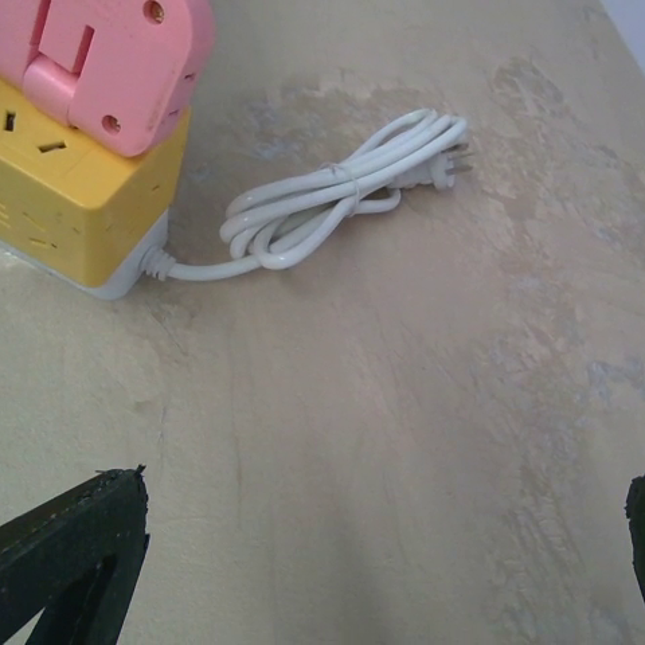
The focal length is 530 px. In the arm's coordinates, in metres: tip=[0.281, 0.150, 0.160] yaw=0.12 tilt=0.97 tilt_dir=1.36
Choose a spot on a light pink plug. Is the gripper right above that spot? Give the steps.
Light pink plug: at (110, 67)
Where the gripper would land: (230, 536)
Offset right in the picture ≈ -0.070 m
Offset up in the picture ≈ 0.117 m
Picture right, in the arm's axes = (cos(yaw), sin(yaw)) = (cos(0.12), sin(0.12)) = (0.993, 0.120)
Picture up, in the arm's axes = (-sin(yaw), cos(yaw)) = (-0.120, 0.993)
Move = offset right × picture right + offset up × picture up = -0.070 × (0.993, 0.120) + 0.117 × (-0.120, 0.993) = (-0.084, 0.108) m
New position = tip + move = (0.281, 0.150) + (-0.084, 0.108) = (0.197, 0.258) m
Distance to move = √((-0.084)² + 0.108²) = 0.137 m
Lined up (within 0.02 m)? 0.137 ≥ 0.02, so no
